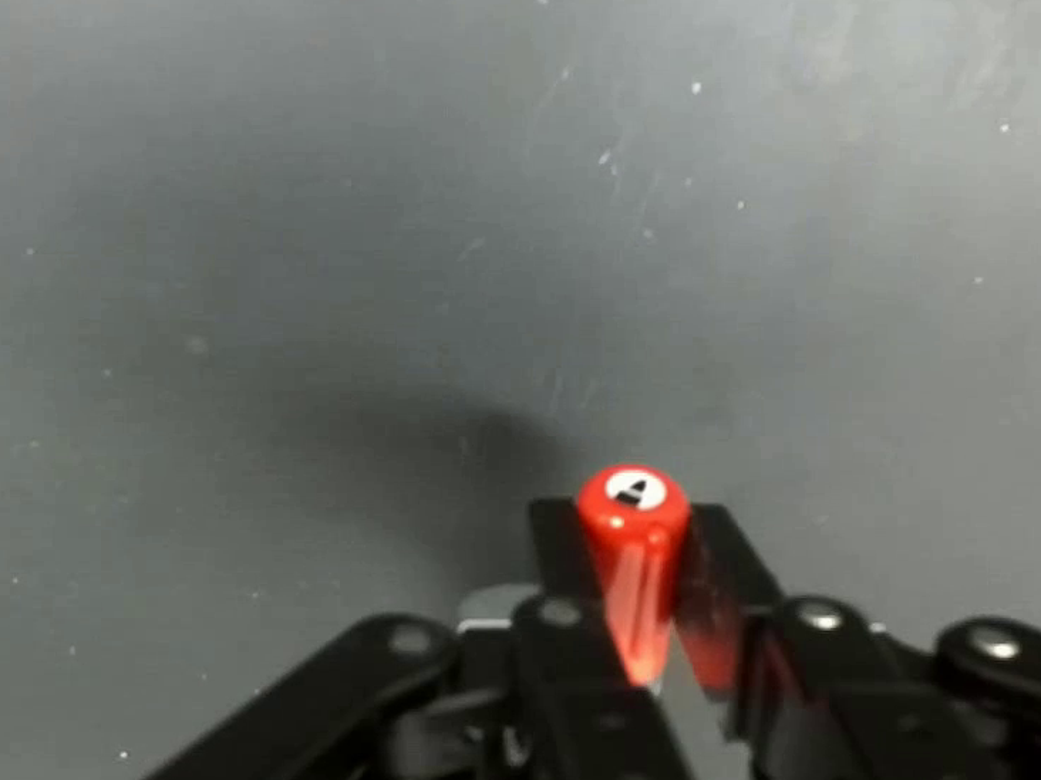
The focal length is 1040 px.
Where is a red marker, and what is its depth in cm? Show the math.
Location: (629, 502)
Opposite edges: (622, 466), (669, 640)
Apparent size = √((669 − 622)² + (640 − 466)²) = 180 px
Actual size ≈ 3.0 cm
Depth = focal length × actual size ÷ apparent size = 1040 × 3.0 ÷ 180 = 17.3 cm
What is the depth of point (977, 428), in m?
0.210
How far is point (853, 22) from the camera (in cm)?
17.6
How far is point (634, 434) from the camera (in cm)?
20.1
